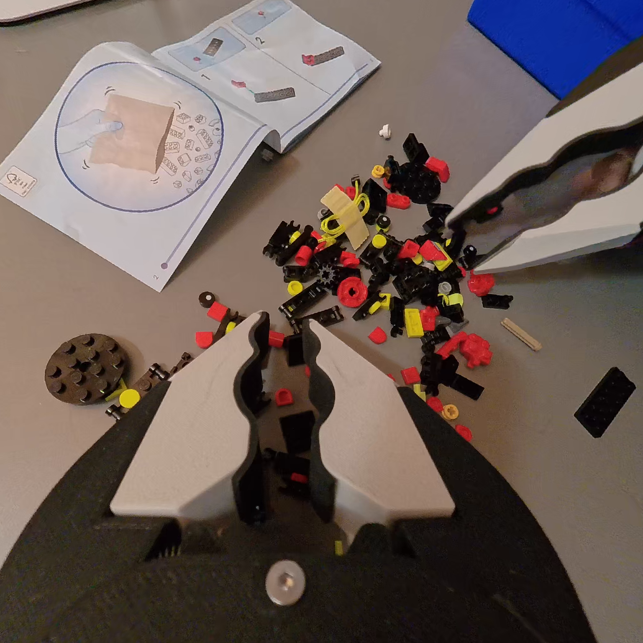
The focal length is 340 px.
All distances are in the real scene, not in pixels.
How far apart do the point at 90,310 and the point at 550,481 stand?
242 millimetres

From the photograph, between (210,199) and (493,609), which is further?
(210,199)

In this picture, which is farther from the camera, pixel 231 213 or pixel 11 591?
pixel 231 213

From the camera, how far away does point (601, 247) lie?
0.582 feet

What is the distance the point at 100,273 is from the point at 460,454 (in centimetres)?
16.8

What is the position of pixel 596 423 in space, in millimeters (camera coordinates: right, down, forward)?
(151, 58, 198)

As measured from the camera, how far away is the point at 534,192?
224 millimetres

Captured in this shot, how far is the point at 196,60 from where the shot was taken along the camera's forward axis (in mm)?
227

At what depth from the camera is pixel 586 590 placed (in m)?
0.159

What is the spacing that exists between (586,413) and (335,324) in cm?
14.9

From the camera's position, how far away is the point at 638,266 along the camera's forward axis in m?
0.269

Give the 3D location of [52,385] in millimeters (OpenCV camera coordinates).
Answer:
(-110, 26, 125)

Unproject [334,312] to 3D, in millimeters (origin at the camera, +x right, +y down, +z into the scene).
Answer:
(5, -4, 180)

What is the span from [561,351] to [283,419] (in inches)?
6.91

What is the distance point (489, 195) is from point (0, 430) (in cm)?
25.0

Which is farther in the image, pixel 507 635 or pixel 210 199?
pixel 210 199

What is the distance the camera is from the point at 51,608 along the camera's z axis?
1.69 inches

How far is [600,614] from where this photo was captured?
6.15 inches

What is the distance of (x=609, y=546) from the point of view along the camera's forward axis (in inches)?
6.77

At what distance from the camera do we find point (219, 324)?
163 mm

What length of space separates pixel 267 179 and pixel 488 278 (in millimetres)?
143
